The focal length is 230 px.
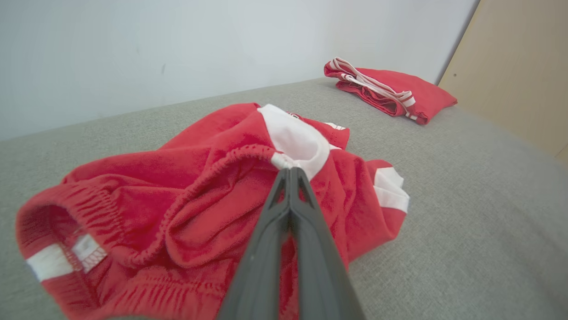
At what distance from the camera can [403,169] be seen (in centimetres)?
24.0

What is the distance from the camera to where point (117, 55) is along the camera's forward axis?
0.367 m

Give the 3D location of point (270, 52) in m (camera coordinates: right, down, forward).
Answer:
(-0.032, -0.250, 0.528)

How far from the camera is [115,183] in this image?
0.134 meters

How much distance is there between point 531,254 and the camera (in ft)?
0.609

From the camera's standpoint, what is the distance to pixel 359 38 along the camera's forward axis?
0.666 metres

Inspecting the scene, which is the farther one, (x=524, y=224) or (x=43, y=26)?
(x=43, y=26)

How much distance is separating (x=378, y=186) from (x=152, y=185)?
164 mm

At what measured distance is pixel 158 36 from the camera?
38.7 centimetres

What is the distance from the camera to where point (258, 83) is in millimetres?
553

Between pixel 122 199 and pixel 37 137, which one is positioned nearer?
pixel 122 199

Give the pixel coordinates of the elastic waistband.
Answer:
[213,164]

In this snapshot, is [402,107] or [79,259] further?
[402,107]

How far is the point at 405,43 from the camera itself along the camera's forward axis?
80.5 cm

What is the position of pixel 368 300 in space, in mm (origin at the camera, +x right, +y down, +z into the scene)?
(53, 88, 133)

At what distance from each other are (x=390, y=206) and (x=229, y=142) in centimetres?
12.3

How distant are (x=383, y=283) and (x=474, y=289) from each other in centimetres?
7.7

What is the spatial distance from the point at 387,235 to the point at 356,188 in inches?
1.49
